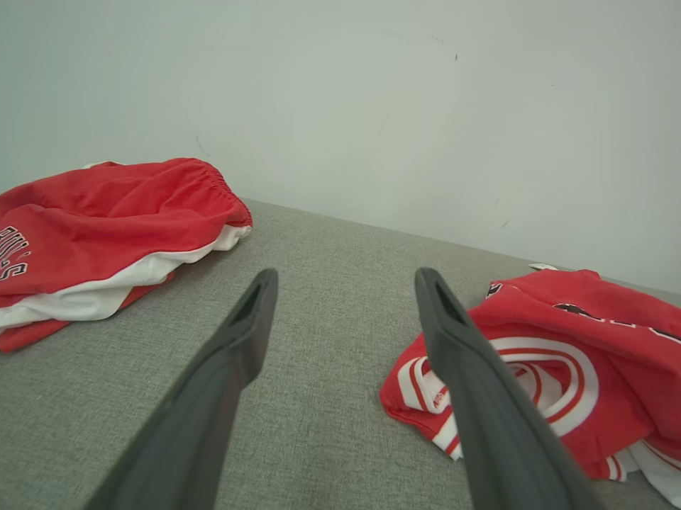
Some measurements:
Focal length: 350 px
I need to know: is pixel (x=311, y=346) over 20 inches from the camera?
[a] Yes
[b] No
[b] No
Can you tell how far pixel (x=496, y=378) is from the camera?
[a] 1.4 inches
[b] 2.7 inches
[b] 2.7 inches
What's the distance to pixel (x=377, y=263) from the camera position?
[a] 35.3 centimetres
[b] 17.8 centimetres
[a] 35.3 centimetres
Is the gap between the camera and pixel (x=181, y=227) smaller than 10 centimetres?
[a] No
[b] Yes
[a] No
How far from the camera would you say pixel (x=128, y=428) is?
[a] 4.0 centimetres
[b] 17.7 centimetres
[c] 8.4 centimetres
[b] 17.7 centimetres
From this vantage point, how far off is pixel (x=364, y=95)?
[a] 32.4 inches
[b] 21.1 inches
[b] 21.1 inches
